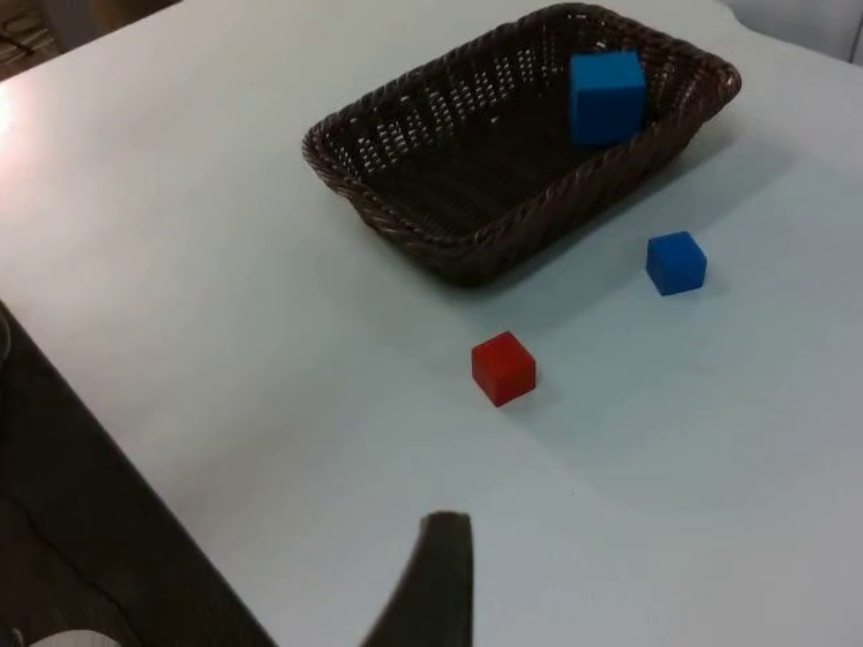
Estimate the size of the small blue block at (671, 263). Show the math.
Physical size ≈ 4.0 cm
Edges: (646, 269), (705, 256)
Size in pixels = √((705 − 646)² + (269 − 256)²) = 60 px
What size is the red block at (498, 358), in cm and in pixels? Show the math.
Physical size ≈ 3.8 cm
Edges: (489, 339), (517, 395)
Size in pixels = √((517 − 489)² + (395 − 339)²) = 63 px
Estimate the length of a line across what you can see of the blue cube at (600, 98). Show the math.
Physical size ≈ 5.5 cm
Edges: (571, 98), (645, 98)
Size in pixels = 645 − 571 = 74 px
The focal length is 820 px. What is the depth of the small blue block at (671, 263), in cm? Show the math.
Depth = focal length × physical size / size in pixels = 820 × 4.0 / 60 = 54.7 cm
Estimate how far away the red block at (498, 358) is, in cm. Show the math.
Depth = focal length × physical size / size in pixels = 820 × 3.8 / 63 = 49.5 cm
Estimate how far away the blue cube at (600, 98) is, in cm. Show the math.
Depth = focal length × physical size / size in pixels = 820 × 5.5 / 74 = 60.9 cm
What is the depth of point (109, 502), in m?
1.381
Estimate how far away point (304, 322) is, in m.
0.568
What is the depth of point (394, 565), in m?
0.436
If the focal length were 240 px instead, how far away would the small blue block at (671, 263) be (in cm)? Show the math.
Depth = focal length × physical size / size in pixels = 240 × 4.0 / 60 = 16.0 cm
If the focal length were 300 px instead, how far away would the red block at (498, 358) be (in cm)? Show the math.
Depth = focal length × physical size / size in pixels = 300 × 3.8 / 63 = 18.1 cm
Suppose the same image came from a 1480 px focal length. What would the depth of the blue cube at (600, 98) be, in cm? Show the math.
Depth = focal length × physical size / size in pixels = 1480 × 5.5 / 74 = 110.0 cm
